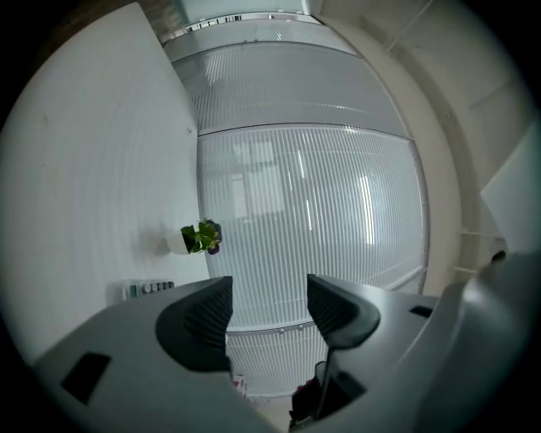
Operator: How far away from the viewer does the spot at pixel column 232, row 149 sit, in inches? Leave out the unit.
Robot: 20.5
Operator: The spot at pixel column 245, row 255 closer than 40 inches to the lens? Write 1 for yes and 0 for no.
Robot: 1
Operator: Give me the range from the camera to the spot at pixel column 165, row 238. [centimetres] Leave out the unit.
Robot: 32.4
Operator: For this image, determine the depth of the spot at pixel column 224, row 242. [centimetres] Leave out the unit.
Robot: 52.8
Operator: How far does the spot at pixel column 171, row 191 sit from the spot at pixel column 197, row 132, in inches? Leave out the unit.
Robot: 14.1
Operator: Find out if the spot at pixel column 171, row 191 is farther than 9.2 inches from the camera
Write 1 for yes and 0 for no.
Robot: 1
